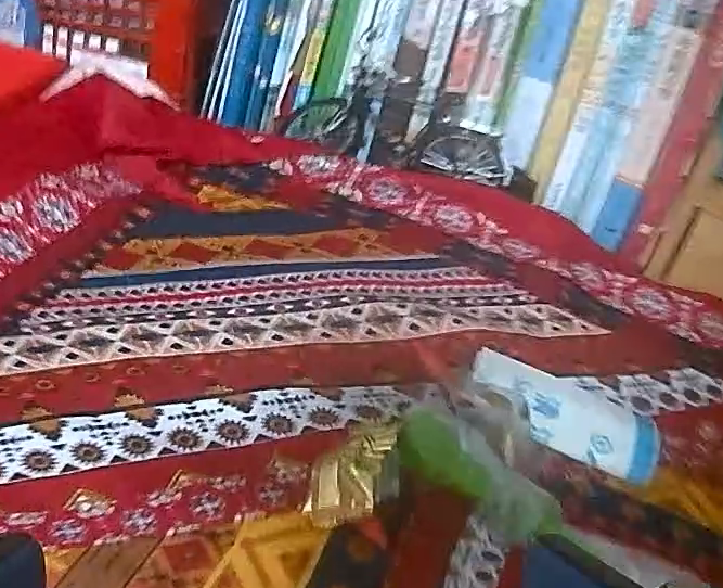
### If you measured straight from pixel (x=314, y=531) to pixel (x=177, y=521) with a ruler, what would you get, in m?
~0.064 m

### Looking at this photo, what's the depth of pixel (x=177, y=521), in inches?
~13.7 in

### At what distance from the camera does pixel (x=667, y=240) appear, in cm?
~58.4 cm

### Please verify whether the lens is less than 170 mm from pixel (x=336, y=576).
no

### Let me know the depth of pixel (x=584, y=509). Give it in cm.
~41.0 cm

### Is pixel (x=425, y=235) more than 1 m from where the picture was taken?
no

